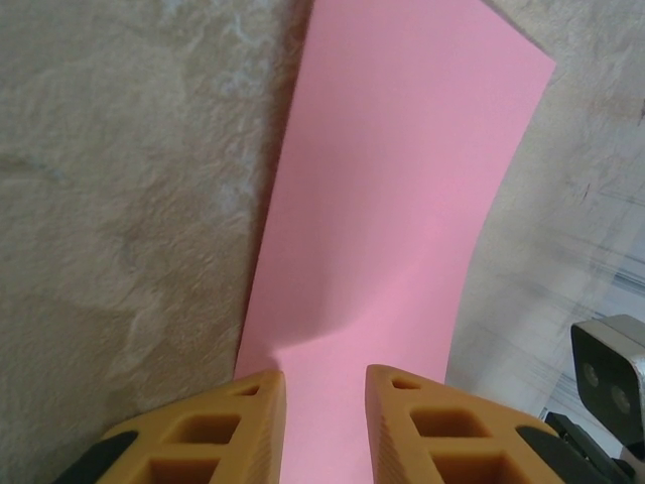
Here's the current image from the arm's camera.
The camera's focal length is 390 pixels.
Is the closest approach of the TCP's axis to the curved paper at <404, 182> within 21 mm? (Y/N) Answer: N
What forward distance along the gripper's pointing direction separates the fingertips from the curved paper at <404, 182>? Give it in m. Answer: approx. 0.021 m
